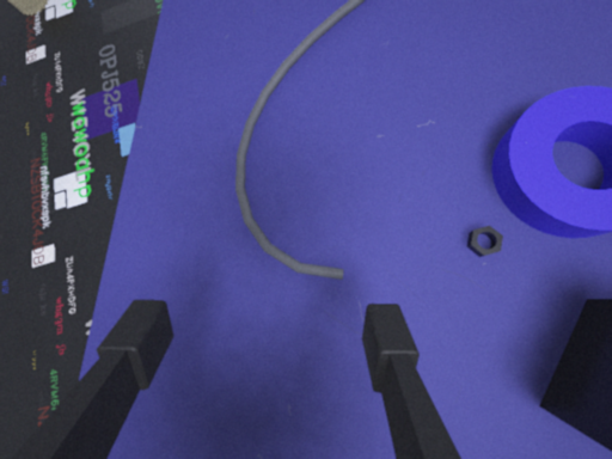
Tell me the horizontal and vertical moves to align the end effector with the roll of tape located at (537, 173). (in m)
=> Right: 0.113 meters, then up: 0.032 meters.
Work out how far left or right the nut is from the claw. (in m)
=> Right: 0.100 meters.
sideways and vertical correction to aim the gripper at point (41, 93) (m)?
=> Left: 0.176 meters, then up: 0.058 meters.
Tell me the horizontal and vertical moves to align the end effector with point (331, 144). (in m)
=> Right: 0.027 meters, then up: 0.035 meters.
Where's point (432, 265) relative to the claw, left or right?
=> Right.
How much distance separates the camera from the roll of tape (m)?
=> Approximately 0.135 meters.
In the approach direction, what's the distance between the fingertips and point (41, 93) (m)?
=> Approximately 0.166 meters.
